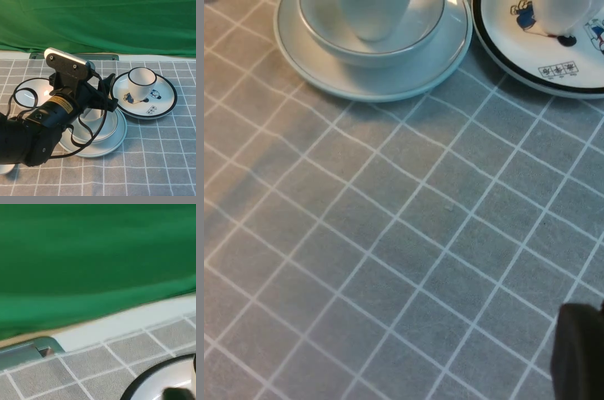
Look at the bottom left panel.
The scene depth at pixel (55, 233) is 42.3 centimeters.
From the viewpoint of this photo, pixel (5, 291) is 42.4 centimeters away.
The camera is separated from pixel (160, 306) by 50.0 centimeters.
Of pixel (146, 298) and pixel (161, 369), the one in front from the camera's view is pixel (161, 369).
The segment joining pixel (180, 269) and pixel (55, 233) has a length of 16.0 centimeters.
